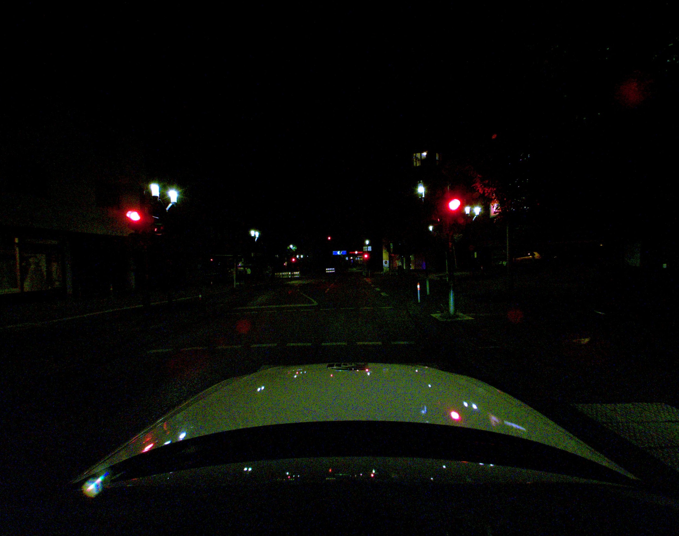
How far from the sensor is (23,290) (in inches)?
493

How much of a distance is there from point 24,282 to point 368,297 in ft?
51.0

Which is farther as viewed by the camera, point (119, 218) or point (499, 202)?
point (119, 218)

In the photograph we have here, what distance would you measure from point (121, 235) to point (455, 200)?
18572 mm

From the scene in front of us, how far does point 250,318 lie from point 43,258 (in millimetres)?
13655

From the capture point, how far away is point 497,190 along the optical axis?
4.55m

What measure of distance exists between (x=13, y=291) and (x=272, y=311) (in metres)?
13.1

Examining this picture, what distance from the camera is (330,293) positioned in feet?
48.8

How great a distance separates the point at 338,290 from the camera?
1609cm

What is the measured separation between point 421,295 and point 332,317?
5.53 meters

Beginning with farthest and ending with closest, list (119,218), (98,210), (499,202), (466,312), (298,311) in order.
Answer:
(119,218) → (98,210) → (298,311) → (466,312) → (499,202)

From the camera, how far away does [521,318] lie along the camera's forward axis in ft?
20.8

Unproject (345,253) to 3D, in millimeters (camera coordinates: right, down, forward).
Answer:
(273, -3185, 62489)

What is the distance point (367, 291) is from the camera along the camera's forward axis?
14.8 metres

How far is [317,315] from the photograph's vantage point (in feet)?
25.9

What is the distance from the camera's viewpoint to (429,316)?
7173 mm

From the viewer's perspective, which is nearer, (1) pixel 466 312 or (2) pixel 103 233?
(1) pixel 466 312

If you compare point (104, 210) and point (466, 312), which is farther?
point (104, 210)

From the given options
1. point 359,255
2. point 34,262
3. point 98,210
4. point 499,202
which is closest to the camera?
point 499,202

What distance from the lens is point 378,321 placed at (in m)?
6.95

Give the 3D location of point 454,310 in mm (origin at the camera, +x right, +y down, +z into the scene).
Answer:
(3082, 1223, 7125)

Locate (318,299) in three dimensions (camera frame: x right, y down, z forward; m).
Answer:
(-1.18, 1.55, 11.91)

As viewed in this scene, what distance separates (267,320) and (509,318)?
6480mm
